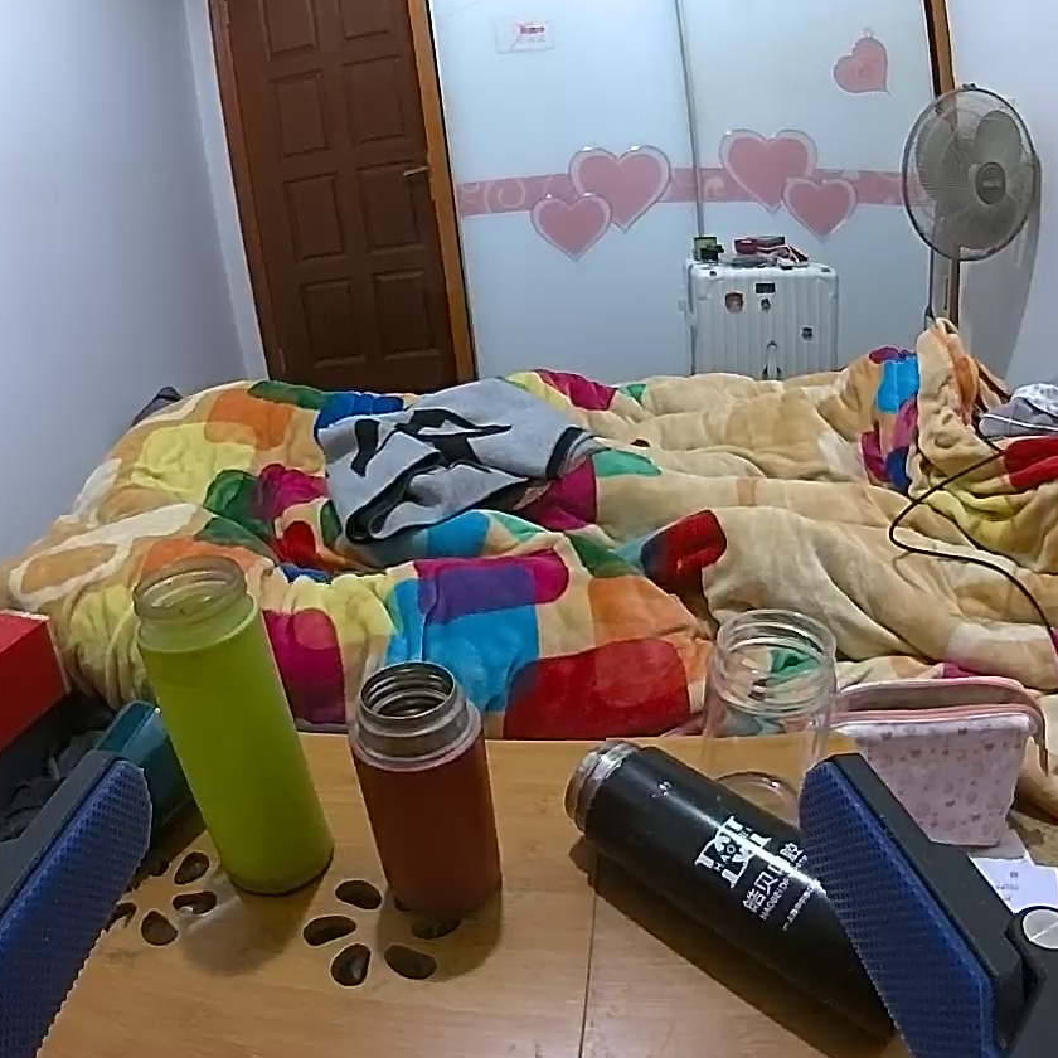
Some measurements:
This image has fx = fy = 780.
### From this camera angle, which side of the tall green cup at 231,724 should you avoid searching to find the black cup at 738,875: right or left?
Left

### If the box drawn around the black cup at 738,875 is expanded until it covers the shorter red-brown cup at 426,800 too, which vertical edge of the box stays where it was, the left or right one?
Right

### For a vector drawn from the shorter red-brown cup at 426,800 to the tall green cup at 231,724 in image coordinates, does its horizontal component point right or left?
Left

